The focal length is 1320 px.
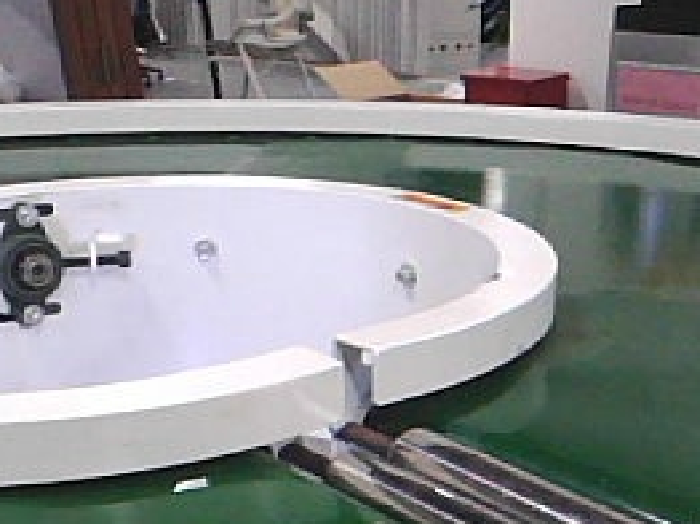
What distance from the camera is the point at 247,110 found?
1.71 metres

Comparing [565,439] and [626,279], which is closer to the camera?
[565,439]

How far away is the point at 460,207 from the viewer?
1.06 meters

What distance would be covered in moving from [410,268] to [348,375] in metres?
0.39

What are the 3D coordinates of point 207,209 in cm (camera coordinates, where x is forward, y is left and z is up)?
(114.9, 12.3, 4.5)

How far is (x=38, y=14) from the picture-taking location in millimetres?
2109

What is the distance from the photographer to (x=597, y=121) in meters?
1.55

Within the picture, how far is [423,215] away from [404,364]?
1.176 feet

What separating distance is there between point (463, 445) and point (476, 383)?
0.325ft

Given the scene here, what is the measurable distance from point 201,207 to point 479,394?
1.501ft

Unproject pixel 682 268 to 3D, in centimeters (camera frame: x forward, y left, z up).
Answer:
(102.3, -25.4, -0.6)

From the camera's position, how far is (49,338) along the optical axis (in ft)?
3.74

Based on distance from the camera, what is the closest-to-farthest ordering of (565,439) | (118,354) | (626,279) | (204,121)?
(565,439), (626,279), (118,354), (204,121)

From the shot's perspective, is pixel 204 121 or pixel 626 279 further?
pixel 204 121

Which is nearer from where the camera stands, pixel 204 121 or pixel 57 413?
pixel 57 413

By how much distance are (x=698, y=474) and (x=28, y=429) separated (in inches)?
12.61

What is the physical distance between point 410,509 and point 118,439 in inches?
5.50

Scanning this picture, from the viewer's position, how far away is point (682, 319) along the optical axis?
2.938ft

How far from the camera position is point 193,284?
3.785ft

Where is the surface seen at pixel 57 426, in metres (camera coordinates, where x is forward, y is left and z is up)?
(0.603, 0.134, -0.076)

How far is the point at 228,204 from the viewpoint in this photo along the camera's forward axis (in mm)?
1147

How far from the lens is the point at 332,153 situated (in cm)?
154.5

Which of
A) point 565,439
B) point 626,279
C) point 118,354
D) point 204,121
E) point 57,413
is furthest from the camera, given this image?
point 204,121
